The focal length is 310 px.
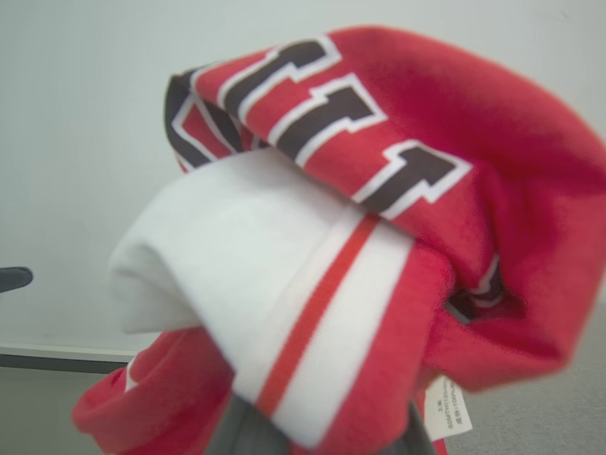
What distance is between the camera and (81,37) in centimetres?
51.9

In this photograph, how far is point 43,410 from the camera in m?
0.61

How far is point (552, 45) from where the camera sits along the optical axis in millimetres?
507

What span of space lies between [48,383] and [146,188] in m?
0.51

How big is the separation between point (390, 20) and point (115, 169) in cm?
52.7

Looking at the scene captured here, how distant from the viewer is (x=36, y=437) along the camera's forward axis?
1.835ft

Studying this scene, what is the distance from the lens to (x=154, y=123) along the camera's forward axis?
1.821 ft

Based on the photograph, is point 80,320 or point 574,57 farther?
point 80,320

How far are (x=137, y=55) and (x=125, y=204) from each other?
9.84 inches

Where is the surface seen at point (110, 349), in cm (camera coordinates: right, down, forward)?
(-43.0, 27.1, 69.6)

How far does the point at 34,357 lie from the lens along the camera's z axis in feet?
2.26

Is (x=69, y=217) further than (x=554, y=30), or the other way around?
(x=69, y=217)

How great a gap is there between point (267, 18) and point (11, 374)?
2.960 feet

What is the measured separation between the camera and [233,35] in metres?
0.52

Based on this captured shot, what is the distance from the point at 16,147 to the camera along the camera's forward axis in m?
0.57

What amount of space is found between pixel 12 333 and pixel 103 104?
1.783 ft

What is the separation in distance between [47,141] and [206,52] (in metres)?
0.32

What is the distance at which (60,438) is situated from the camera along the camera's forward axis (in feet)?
1.84

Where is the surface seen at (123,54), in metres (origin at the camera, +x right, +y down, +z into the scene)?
(-0.284, -0.274, 0.525)

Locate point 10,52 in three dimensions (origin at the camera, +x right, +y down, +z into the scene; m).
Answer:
(-0.466, -0.279, 0.523)
